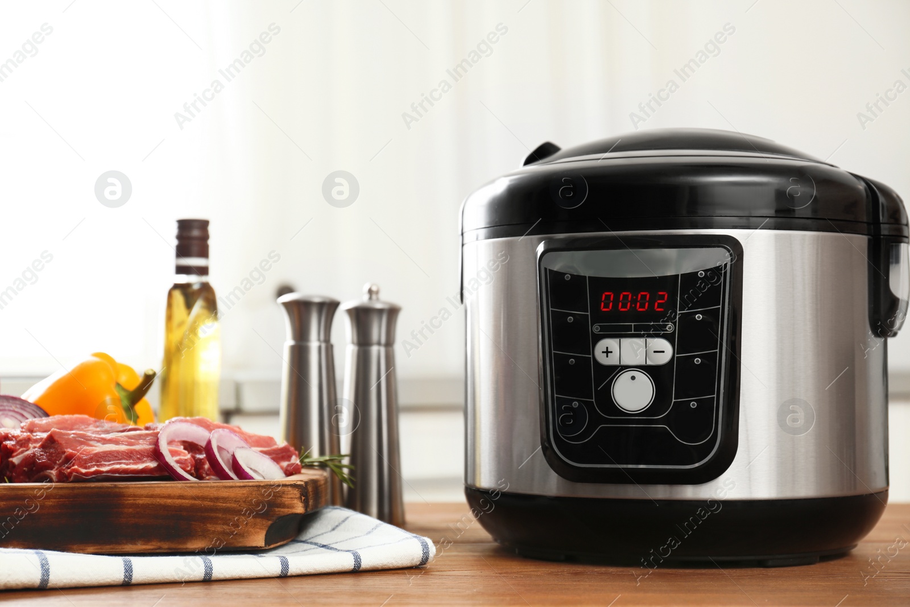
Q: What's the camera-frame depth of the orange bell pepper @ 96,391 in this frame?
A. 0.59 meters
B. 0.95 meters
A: B
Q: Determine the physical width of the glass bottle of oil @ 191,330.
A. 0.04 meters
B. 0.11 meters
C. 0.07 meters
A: A
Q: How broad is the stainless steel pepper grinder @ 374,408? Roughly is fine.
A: 0.04 meters
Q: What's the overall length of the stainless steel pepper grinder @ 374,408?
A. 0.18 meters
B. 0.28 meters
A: A
